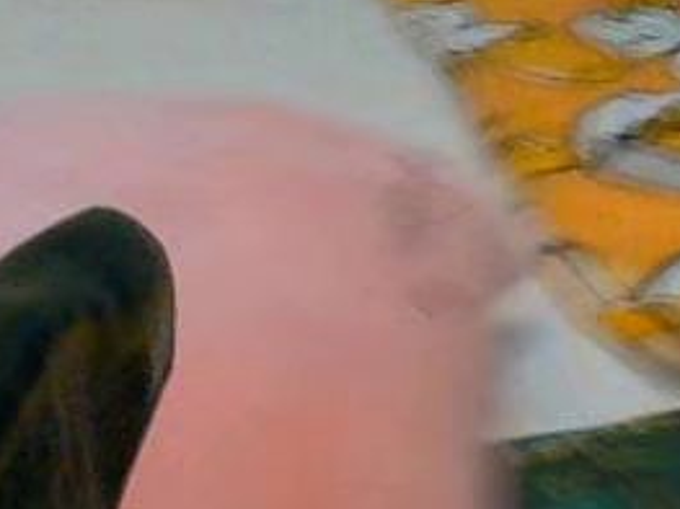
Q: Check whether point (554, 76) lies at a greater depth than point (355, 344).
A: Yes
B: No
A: A
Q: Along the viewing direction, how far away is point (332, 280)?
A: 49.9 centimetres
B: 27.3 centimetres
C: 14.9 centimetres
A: B
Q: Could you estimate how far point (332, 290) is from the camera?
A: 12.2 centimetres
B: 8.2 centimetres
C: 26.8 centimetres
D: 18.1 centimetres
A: C
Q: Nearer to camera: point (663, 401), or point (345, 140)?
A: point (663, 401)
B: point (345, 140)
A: B
